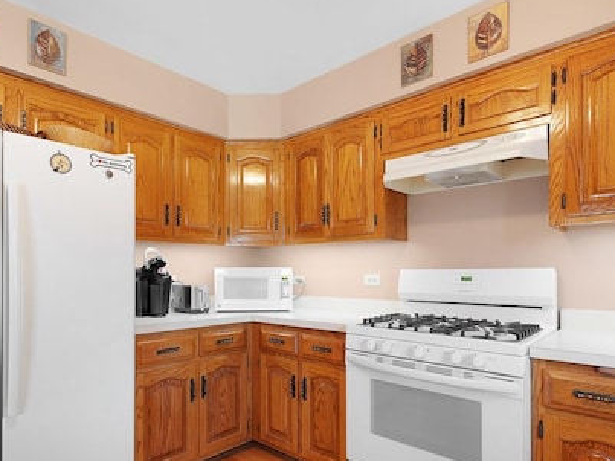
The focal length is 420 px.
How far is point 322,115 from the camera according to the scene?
114 inches

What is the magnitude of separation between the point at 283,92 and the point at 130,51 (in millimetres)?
1078

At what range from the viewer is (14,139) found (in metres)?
1.52

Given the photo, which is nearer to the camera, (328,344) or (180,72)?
(328,344)

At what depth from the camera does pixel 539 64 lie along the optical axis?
213 cm

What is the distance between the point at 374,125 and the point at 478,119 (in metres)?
0.61

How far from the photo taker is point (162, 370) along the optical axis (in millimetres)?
2191

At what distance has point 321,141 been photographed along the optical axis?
293 cm

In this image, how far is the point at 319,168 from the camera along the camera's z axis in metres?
2.93

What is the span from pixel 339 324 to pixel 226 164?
155cm

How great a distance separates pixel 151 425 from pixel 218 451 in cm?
53

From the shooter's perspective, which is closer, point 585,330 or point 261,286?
point 585,330

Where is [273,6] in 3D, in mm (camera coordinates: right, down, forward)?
(-177, -1092, 2170)

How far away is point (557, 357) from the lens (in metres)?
1.61

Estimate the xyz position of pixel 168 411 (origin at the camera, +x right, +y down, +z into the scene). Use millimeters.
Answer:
(-774, 1005, 2205)

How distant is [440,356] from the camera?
181 cm

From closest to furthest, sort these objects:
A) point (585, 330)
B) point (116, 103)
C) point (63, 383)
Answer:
point (63, 383)
point (585, 330)
point (116, 103)

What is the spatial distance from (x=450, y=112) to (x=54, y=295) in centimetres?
211

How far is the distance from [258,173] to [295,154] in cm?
31

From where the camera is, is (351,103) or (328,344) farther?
(351,103)

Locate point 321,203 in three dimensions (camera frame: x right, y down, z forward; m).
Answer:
(0.08, -0.17, 2.89)

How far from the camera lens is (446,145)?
2371 millimetres

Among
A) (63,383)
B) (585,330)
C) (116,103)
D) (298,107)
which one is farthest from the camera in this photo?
(298,107)
